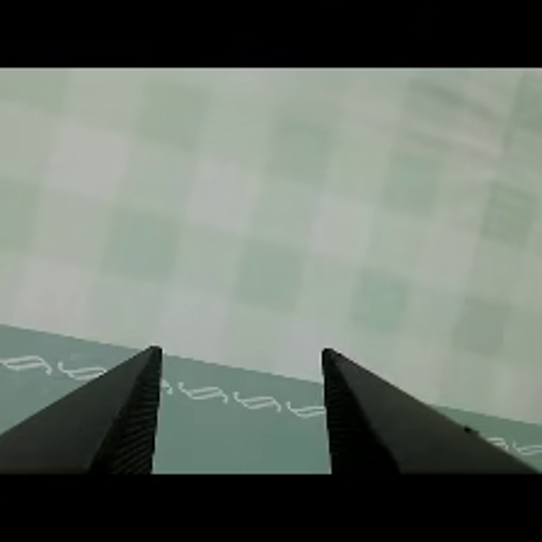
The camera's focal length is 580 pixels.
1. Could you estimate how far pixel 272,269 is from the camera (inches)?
14.0 in.
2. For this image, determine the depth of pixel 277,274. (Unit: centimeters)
35.5 cm.
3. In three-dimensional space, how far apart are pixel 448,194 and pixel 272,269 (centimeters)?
13.0 cm.
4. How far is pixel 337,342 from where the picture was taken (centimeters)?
36.9 cm.
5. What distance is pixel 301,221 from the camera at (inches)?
14.1 in.
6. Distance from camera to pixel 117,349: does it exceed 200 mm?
Yes.
